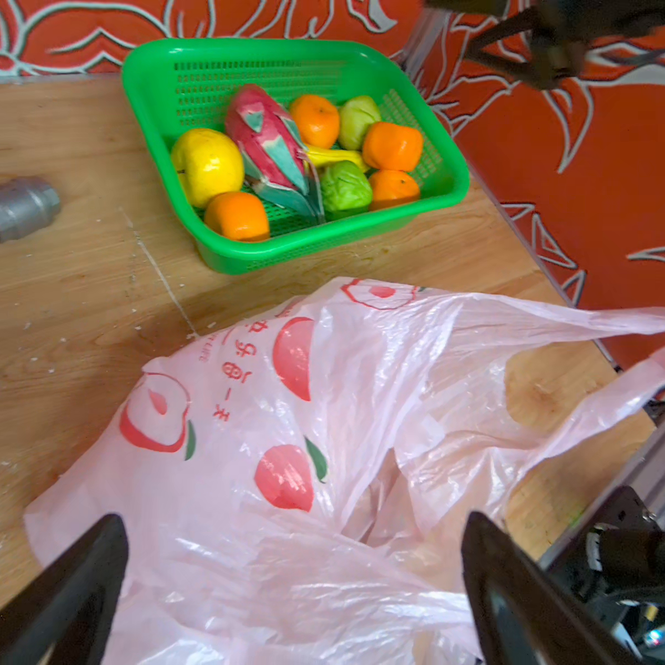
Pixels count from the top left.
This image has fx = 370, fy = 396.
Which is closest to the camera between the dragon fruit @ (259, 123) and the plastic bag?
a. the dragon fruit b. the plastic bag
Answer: b
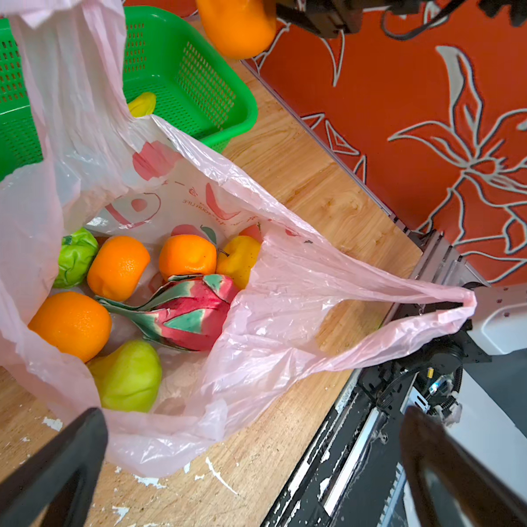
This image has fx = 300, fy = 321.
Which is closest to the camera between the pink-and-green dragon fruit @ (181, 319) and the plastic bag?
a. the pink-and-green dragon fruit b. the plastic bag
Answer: b
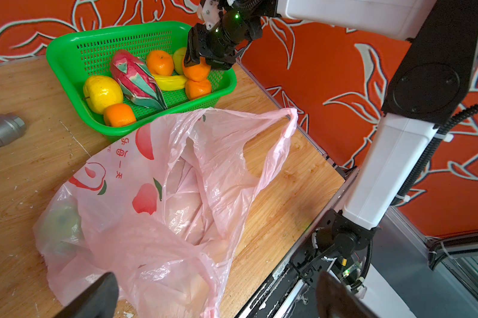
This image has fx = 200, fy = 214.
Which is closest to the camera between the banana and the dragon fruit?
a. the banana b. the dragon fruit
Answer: b
